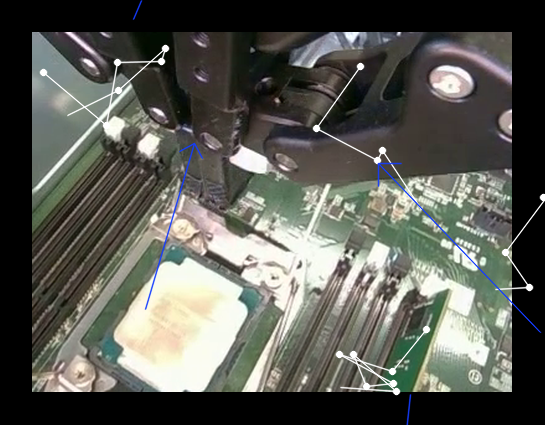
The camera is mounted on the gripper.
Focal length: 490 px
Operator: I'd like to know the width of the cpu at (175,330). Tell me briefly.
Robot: About 44 millimetres across.
